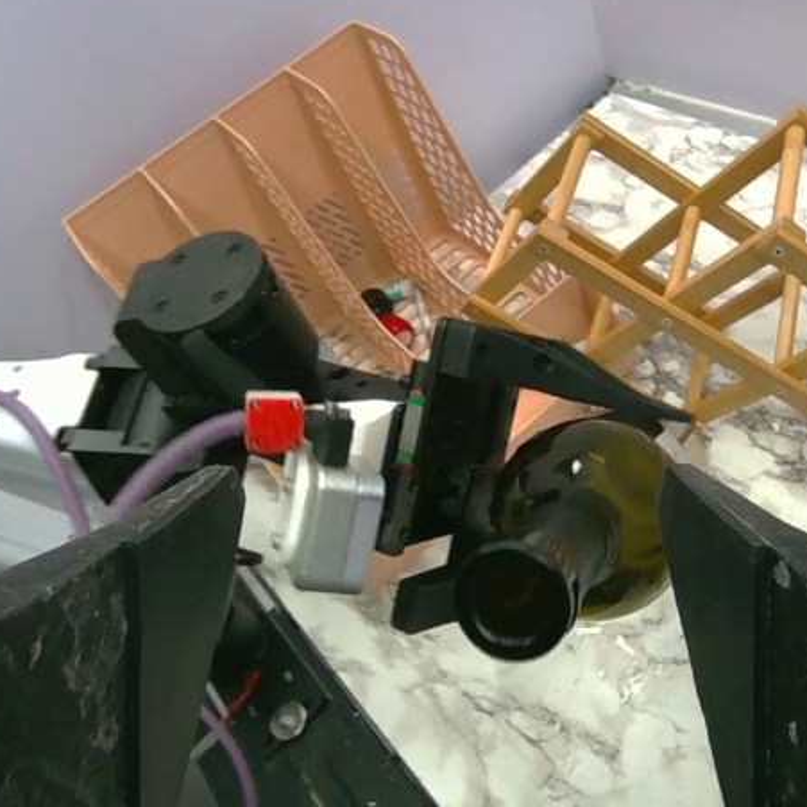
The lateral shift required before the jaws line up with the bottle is 1.1 in to the right.
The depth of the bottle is 7.5 in.
